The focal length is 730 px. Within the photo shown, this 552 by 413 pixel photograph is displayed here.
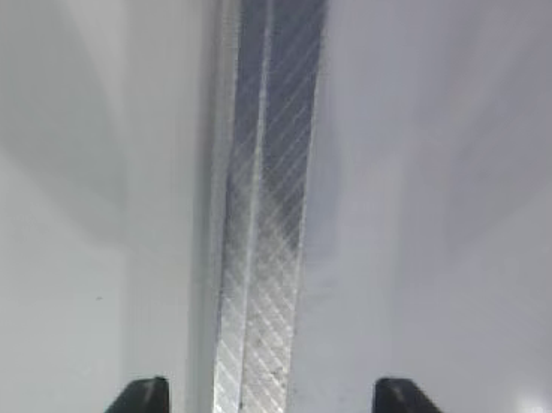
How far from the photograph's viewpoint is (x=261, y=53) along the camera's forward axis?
13.3 cm

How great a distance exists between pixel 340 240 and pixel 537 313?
0.172 feet

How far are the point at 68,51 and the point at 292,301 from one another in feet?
0.213

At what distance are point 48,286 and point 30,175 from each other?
0.074 ft

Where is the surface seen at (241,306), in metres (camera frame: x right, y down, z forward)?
(-0.007, 0.020, 0.150)

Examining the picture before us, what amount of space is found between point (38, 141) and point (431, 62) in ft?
0.242

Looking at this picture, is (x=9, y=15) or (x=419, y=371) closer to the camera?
(x=9, y=15)

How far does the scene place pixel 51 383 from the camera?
0.489 feet

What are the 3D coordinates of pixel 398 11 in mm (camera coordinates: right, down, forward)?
(22, -35, 135)

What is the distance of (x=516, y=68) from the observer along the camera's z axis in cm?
14.4

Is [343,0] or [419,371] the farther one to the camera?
[419,371]

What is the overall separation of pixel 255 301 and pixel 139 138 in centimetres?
4.0

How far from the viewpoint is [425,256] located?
0.506ft

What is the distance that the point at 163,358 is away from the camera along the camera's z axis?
15.3 centimetres

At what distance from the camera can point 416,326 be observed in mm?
160

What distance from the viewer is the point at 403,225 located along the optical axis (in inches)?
5.93

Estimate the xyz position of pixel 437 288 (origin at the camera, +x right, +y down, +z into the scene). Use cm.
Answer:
(3.5, 1.8, 15.8)

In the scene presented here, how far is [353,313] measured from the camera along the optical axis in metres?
0.155

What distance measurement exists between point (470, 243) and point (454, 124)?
0.026m

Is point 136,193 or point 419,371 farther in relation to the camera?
point 419,371

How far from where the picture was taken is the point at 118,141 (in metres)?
0.136
